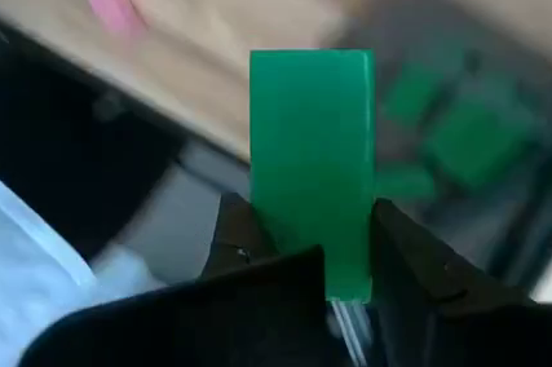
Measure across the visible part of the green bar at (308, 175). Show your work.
Physical size ≈ 2.8 cm
Edge pixels: (251, 175), (372, 175)
Size in pixels = 372 − 251 = 121 px
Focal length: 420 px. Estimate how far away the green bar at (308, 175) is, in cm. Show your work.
Distance = focal length × physical size / size in pixels = 420 × 2.8 / 121 = 9.7 cm
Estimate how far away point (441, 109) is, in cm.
27.0
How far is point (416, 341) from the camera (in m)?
0.07
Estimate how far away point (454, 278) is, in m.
0.07
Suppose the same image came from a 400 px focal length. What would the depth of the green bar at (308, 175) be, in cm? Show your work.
Distance = focal length × physical size / size in pixels = 400 × 2.8 / 121 = 9.3 cm
